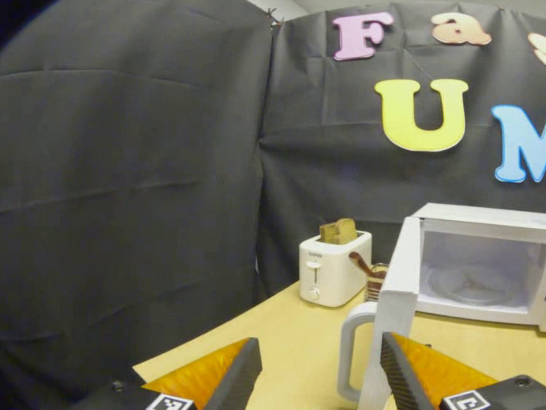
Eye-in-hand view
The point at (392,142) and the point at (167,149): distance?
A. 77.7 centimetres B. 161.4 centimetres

A

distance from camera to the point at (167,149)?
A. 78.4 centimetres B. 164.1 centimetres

A

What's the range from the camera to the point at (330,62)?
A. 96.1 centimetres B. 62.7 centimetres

A

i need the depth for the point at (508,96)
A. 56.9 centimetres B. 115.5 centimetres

A

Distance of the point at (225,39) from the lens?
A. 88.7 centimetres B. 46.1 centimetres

A

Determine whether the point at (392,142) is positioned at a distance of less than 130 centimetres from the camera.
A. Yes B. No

A

